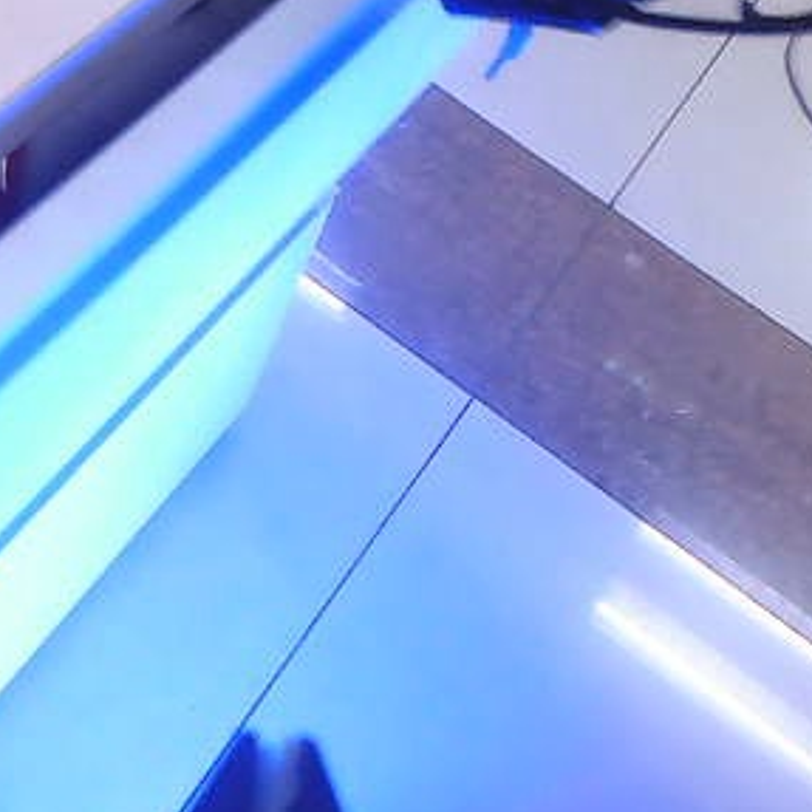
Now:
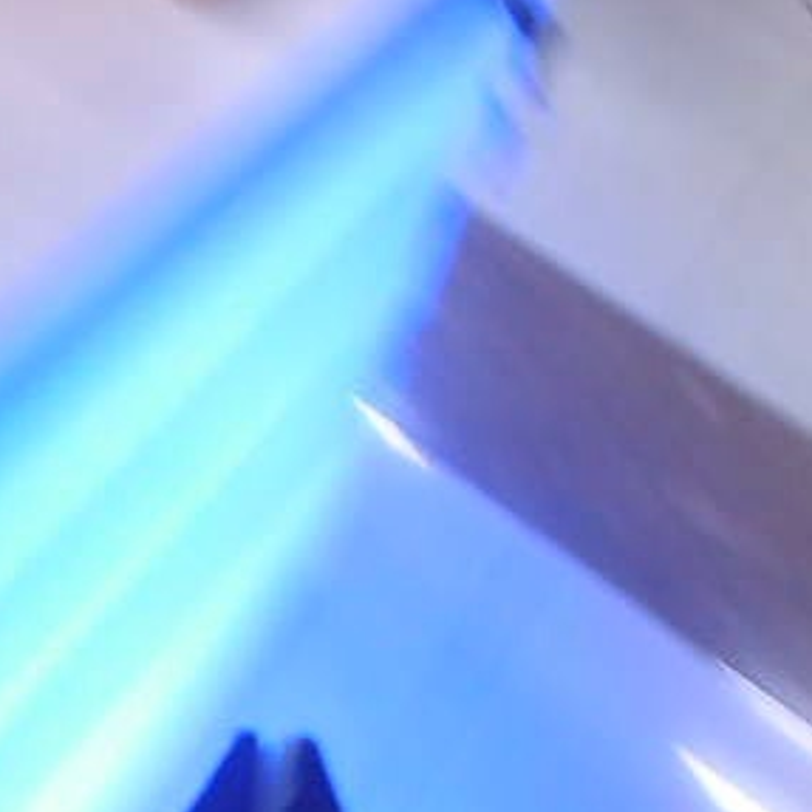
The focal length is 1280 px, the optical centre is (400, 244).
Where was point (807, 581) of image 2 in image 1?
[735, 451]
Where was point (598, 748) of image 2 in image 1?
[523, 603]
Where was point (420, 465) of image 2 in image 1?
[362, 327]
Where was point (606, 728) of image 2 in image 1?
[532, 585]
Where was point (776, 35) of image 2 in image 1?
out of view
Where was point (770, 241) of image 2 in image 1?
[723, 117]
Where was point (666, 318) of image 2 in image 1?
[614, 190]
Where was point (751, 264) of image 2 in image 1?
[702, 139]
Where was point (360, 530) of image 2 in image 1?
[300, 389]
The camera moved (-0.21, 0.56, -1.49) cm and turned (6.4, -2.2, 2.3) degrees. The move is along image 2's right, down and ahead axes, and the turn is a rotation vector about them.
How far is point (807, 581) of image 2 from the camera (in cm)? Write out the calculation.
Match in image 1: (735, 451)
Lens distortion: small
Without the rotation = (735, 451) rotated by (-6.4, 2.2, -2.3) degrees = (808, 589)
Shift in y = 589 − 581 = 8 px, too small to triangulate
Depth by eye ≈ 128.6 cm
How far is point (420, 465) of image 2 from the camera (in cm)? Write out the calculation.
Match in image 1: (362, 327)
Lens distortion: small
Without the rotation = (362, 327) rotated by (-6.4, 2.2, -2.3) degrees = (417, 473)
Shift in y = 473 − 465 = 8 px, too small to triangulate
Depth by eye ≈ 126.2 cm
